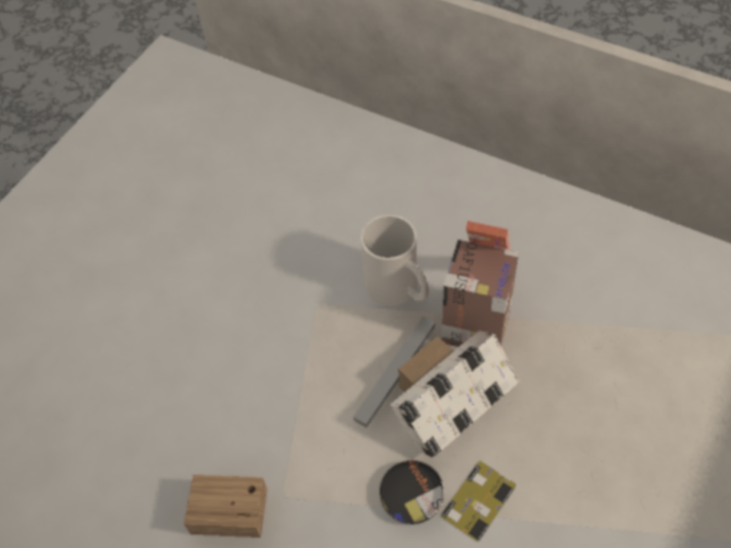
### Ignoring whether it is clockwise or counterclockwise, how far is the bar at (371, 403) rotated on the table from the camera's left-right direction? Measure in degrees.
58 degrees

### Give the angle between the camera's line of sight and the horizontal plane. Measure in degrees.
56 degrees

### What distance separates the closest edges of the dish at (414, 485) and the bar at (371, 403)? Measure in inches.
2.6 inches

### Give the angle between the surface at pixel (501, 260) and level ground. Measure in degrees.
0 degrees

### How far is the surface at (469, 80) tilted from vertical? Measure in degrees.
0 degrees

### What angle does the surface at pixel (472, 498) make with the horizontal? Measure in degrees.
0 degrees

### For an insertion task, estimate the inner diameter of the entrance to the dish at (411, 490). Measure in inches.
2.9 inches

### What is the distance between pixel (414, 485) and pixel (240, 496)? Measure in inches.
8.1 inches

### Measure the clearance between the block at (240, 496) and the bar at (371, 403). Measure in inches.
5.3 inches

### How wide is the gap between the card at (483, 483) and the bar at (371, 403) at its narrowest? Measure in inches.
5.4 inches

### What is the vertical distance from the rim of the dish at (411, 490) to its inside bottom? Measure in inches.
0.4 inches

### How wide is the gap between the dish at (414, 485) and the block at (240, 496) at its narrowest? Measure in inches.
5.3 inches

